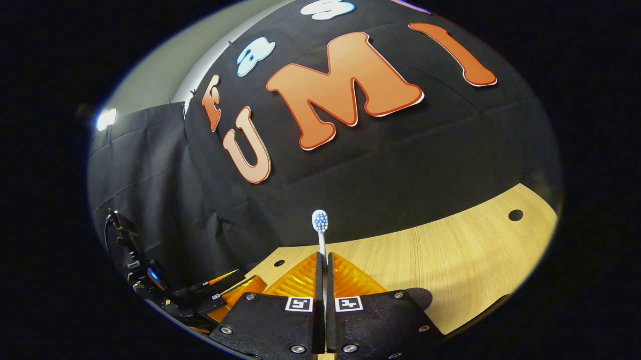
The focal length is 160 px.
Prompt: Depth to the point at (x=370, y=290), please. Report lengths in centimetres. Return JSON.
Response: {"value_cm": 7.7}

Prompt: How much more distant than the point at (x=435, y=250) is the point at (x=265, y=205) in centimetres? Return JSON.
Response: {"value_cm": 35.0}

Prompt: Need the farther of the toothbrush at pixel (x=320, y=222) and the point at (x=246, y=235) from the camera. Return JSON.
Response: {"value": "point at (x=246, y=235)"}

